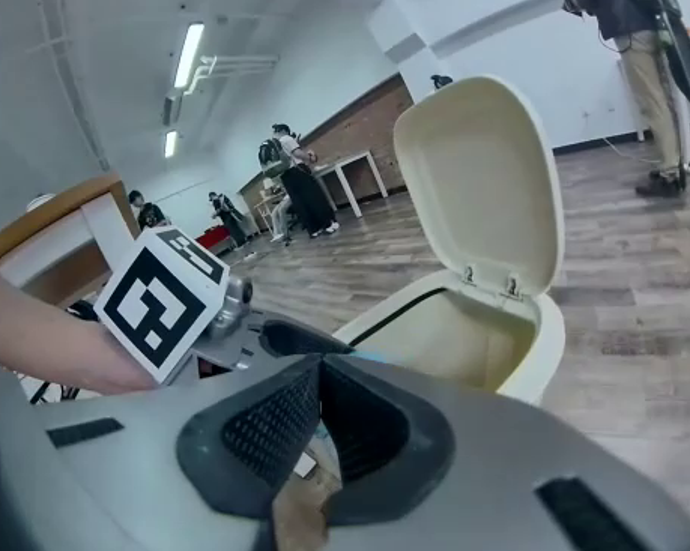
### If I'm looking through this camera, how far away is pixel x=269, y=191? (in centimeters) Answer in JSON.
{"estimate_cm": 405.1}

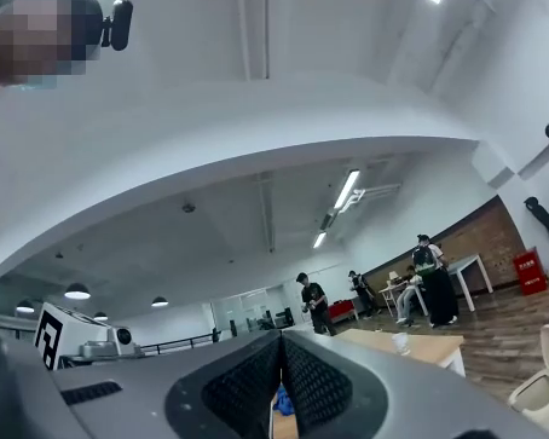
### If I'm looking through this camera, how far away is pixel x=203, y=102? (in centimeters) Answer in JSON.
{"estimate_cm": 165.2}

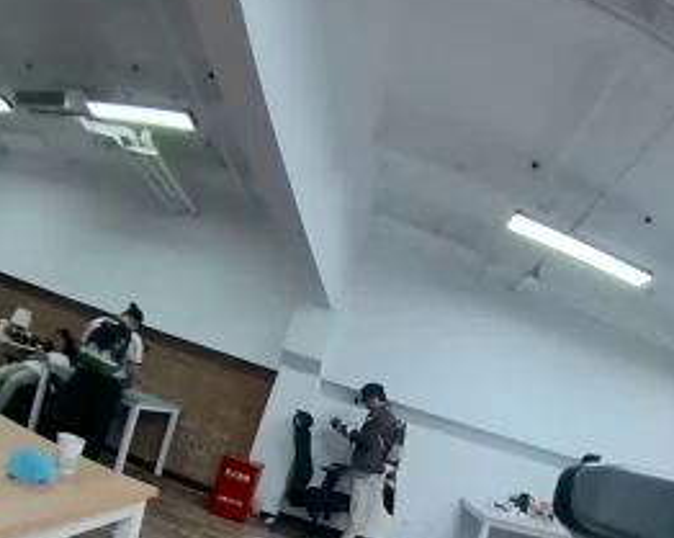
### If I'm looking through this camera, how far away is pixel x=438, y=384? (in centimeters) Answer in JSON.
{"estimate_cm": 371.5}

